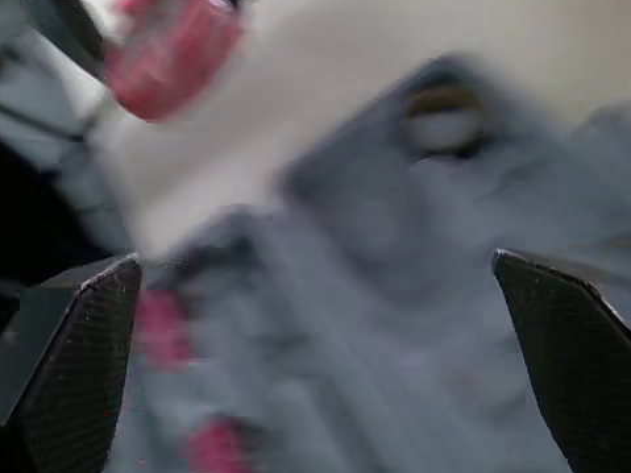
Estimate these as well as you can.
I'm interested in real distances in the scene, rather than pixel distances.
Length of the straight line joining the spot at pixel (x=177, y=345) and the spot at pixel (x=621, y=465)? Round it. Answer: 22cm
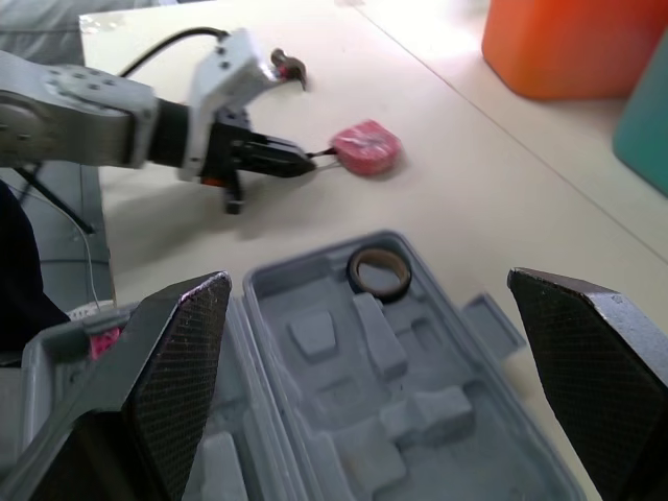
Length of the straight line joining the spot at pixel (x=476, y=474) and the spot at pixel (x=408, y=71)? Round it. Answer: 45cm
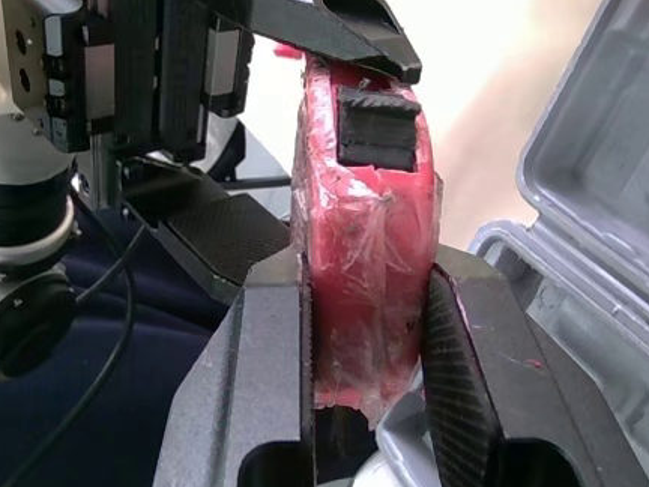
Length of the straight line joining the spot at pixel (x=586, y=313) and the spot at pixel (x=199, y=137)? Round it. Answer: 14cm
